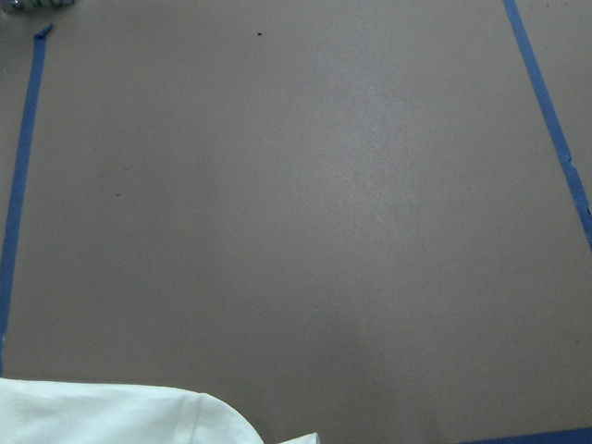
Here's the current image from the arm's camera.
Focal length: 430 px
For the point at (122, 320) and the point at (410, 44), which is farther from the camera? the point at (410, 44)
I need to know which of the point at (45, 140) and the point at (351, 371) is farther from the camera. the point at (45, 140)
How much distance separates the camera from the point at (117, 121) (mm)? 331 mm
